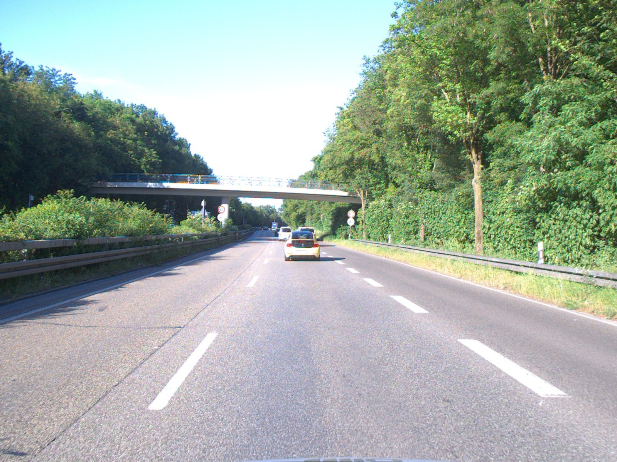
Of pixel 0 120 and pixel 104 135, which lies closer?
pixel 0 120

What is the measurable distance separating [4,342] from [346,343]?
4693 mm

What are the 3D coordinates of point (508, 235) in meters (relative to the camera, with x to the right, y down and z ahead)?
(8.19, 0.19, 25.41)

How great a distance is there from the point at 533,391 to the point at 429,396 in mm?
1099

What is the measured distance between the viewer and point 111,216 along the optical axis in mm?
25450

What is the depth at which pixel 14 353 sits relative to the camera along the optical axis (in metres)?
7.89

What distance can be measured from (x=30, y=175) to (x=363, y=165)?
3492 cm

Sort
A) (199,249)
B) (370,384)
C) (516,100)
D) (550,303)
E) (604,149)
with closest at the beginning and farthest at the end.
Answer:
(370,384), (550,303), (604,149), (516,100), (199,249)

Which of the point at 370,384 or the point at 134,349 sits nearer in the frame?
the point at 370,384

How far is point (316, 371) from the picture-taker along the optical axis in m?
7.04

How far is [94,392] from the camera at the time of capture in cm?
605

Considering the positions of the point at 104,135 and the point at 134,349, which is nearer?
the point at 134,349

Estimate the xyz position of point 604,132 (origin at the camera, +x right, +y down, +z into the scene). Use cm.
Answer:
(945, -302, 1973)

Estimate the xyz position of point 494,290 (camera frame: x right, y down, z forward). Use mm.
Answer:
(5159, 1580, 17151)

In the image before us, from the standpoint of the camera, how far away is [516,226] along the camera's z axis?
25415 mm

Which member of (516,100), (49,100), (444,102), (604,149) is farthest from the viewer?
(49,100)

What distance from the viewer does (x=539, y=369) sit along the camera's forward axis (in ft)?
23.4

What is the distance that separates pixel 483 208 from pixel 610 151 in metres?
11.4

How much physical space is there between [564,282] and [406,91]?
19.6 metres

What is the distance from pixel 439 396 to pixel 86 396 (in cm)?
333

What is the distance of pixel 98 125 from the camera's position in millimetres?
71025

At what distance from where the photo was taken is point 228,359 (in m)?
7.62

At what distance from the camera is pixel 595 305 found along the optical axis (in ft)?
39.9
